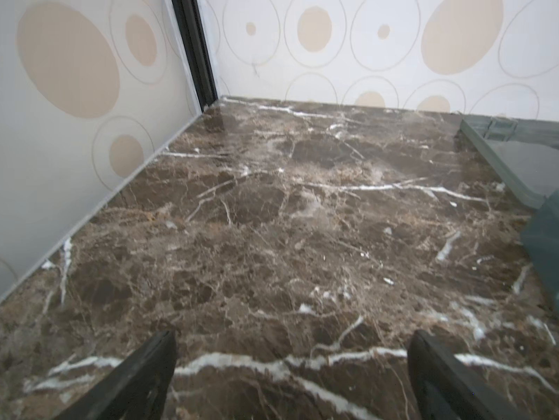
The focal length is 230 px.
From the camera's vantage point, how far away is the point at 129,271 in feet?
0.664

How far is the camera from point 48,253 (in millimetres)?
277

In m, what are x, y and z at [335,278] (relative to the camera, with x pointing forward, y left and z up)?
(0.186, -0.045, -0.051)

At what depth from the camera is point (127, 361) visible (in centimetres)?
7.8

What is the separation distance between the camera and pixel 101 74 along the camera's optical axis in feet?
1.004

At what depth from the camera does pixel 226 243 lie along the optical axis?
0.217 meters

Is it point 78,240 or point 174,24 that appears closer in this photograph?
point 78,240

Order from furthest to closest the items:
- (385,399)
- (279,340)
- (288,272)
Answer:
(288,272), (279,340), (385,399)

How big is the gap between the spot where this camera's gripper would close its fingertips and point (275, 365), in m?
0.068

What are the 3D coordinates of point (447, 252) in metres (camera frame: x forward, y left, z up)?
(0.195, -0.144, -0.034)

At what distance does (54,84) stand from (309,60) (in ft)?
1.163

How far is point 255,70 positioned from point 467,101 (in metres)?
0.385

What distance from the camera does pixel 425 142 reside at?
1.031ft

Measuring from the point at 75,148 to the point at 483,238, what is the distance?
1.445 ft

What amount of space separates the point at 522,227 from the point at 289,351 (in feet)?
0.785

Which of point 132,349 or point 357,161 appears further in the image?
point 357,161

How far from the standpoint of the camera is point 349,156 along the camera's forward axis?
300 millimetres

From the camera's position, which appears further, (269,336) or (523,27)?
(523,27)

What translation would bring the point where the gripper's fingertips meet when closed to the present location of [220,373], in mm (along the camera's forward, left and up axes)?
(53, 40, -44)

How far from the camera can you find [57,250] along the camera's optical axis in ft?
0.732

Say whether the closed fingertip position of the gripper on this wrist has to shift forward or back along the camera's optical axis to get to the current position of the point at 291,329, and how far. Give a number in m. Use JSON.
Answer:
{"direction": "forward", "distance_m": 0.068}

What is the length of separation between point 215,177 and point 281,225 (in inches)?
4.30

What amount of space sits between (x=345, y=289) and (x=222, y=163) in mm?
208

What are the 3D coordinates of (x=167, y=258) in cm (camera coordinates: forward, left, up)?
(21.0, 9.6, -3.9)

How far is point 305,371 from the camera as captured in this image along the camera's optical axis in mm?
145

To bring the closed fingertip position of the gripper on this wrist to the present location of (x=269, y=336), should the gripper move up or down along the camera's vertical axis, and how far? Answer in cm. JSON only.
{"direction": "down", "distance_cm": 2.9}

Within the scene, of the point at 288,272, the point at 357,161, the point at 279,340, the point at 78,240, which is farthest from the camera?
the point at 357,161
